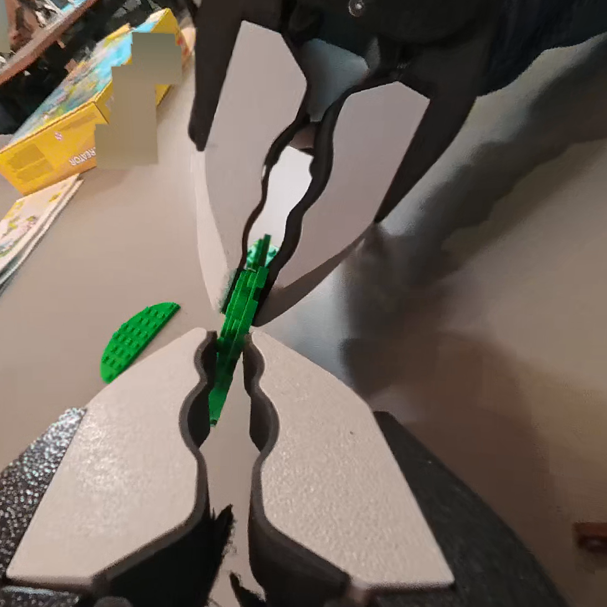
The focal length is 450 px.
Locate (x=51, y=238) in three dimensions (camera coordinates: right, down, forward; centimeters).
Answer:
(-26.4, -6.7, 44.1)

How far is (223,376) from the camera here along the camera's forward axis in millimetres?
135

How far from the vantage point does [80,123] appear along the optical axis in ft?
1.625

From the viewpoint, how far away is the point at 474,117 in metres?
0.284

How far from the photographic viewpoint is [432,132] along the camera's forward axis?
0.168 meters

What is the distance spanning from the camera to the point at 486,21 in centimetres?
16.9

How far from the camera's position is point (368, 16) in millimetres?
158

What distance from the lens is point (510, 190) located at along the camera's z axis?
231 millimetres

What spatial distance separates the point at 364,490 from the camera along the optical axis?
2.98 inches

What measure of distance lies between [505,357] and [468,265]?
0.051 meters

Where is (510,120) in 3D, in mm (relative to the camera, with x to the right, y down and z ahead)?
(101, -89, 269)

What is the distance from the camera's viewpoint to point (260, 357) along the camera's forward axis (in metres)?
0.112

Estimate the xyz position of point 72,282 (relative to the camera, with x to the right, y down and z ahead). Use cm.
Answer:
(-19.5, -1.6, 35.1)
